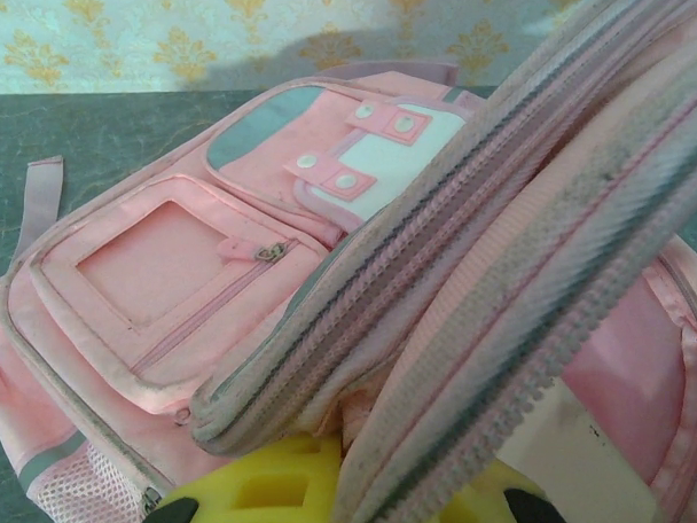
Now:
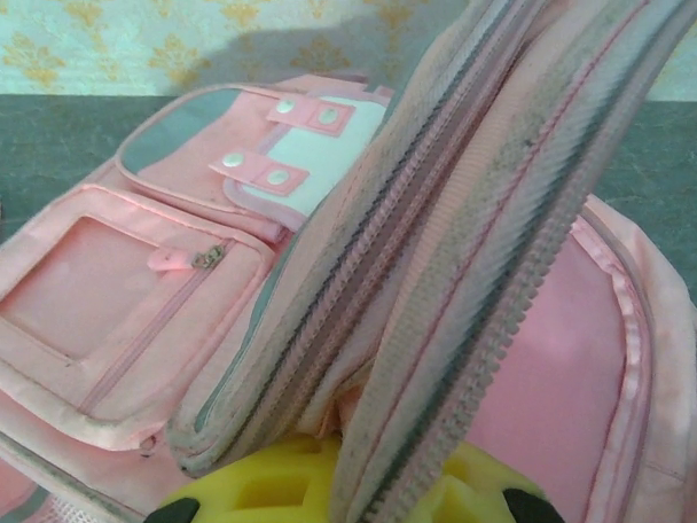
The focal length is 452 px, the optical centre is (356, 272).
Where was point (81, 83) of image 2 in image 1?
[86, 80]
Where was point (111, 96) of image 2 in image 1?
[116, 93]
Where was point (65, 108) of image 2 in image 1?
[71, 107]
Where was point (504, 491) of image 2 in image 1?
on the gripper
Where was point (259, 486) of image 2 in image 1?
on the gripper
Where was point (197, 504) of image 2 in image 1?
on the gripper
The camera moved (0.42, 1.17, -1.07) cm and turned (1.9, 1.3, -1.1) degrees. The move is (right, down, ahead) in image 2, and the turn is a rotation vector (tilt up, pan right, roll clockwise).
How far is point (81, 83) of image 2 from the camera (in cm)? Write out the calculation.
Same point in image 1: (86, 80)
Lens distortion: small
Corrected for the turn = (86, 80) rotated by (-1.9, -1.3, 1.1) degrees = (79, 90)
Shift in y = 90 - 83 = 7 px, too small to triangulate
Depth by eye ≈ 46.3 cm
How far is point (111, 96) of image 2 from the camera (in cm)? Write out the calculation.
Same point in image 1: (116, 93)
Lens distortion: small
Corrected for the turn = (116, 93) rotated by (-1.9, -1.3, 1.1) degrees = (109, 103)
Shift in y = 103 - 96 = 7 px, too small to triangulate
Depth by eye ≈ 47.2 cm
